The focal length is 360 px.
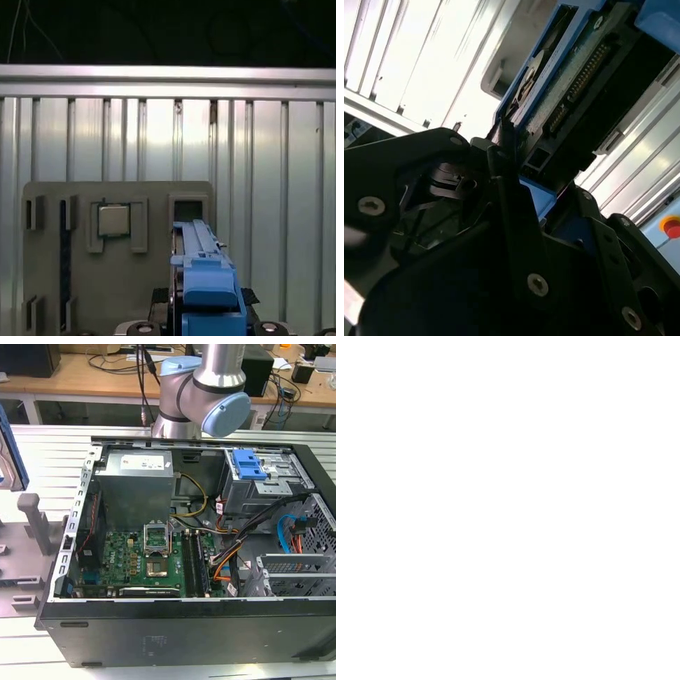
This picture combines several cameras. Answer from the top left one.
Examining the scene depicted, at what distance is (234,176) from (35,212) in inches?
8.53

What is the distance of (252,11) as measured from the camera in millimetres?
1216

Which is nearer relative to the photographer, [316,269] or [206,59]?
[316,269]

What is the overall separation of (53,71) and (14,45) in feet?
3.227

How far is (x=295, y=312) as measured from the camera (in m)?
0.389

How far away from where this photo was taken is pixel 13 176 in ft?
1.316

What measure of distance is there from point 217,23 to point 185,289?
4.053ft

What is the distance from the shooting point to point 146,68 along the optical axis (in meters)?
0.399

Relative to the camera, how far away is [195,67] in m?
0.397

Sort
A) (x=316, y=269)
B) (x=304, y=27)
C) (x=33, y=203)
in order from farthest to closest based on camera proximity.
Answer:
1. (x=304, y=27)
2. (x=316, y=269)
3. (x=33, y=203)

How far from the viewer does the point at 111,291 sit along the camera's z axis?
386 millimetres

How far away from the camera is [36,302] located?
37.1cm

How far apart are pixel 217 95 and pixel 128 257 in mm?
205

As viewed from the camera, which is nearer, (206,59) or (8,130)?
(8,130)

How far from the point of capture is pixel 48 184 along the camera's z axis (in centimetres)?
39.0

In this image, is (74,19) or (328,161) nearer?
(328,161)

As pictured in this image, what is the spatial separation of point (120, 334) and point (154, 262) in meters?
0.274

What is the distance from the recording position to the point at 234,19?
3.991 feet

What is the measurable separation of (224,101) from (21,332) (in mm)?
343

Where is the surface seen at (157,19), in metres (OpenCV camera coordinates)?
(-0.033, -0.511, 1.222)

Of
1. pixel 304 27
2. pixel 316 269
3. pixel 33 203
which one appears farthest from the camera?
pixel 304 27

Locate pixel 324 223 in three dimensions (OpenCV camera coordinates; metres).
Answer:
(0.176, 0.062, 0.392)

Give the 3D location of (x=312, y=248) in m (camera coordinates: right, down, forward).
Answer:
(0.162, 0.090, 0.392)
